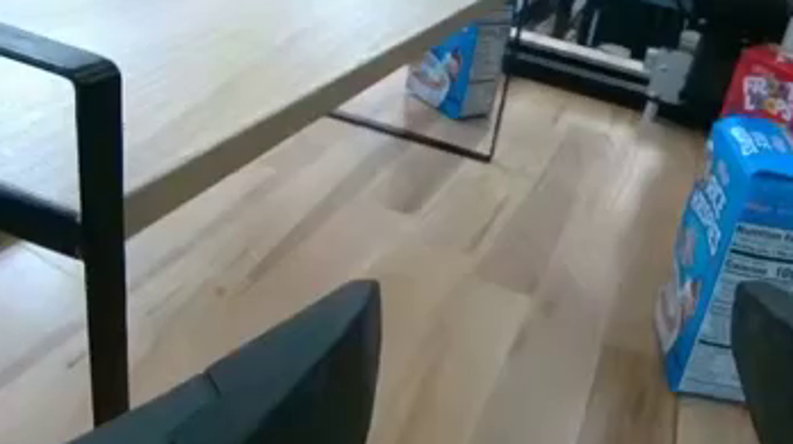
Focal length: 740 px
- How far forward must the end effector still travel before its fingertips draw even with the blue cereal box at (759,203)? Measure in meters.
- 0.202 meters ahead.
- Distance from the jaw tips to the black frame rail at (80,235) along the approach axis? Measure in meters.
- Approximately 0.042 meters.
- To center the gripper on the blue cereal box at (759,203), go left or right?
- Right, no doubt.
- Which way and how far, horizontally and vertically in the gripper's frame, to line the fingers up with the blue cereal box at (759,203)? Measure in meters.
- Move 0.102 meters right and 0.060 meters down.
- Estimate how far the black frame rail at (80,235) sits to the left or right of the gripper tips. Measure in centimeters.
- About 9.6 centimeters left.
